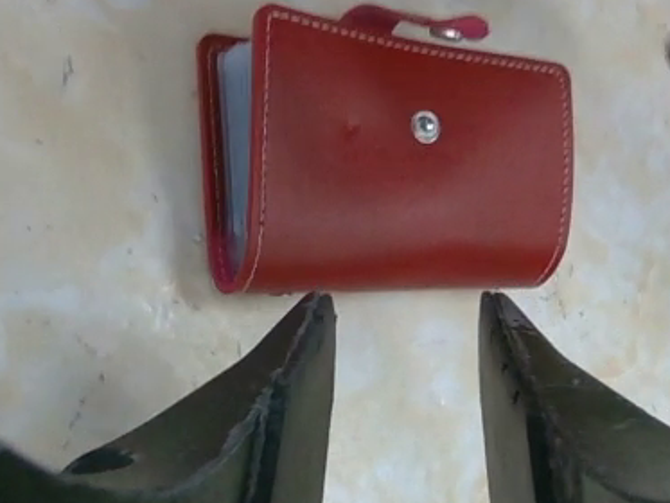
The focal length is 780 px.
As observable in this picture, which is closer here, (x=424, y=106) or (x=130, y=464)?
(x=130, y=464)

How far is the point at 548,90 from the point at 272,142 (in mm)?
95

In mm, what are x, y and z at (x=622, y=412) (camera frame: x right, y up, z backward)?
(33, -19, -88)

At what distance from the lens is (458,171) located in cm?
21.9

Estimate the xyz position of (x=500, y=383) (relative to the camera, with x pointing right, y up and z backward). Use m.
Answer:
(0.023, -0.018, -0.106)

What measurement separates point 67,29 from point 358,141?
8.1 cm

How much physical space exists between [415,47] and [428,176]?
3.7cm

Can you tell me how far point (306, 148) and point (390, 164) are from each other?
26 millimetres

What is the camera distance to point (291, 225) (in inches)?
7.62

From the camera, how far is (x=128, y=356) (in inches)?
7.69

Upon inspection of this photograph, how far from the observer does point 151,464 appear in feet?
0.239

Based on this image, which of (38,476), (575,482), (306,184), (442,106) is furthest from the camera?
(442,106)

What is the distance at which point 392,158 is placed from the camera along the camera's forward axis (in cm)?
20.9

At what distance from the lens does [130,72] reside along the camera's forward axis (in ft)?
0.690

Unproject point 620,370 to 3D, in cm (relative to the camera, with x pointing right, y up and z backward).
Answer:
(10.5, -4.4, -27.8)

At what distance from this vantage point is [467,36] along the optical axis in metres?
0.241

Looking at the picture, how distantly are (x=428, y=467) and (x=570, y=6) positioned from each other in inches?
7.73

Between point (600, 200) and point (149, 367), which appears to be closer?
point (149, 367)

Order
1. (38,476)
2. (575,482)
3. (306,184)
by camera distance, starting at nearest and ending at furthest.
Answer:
(38,476), (575,482), (306,184)

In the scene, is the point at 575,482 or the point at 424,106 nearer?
the point at 575,482

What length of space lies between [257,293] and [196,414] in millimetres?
112

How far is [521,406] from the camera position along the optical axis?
0.090 m

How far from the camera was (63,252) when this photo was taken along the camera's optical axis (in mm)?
193
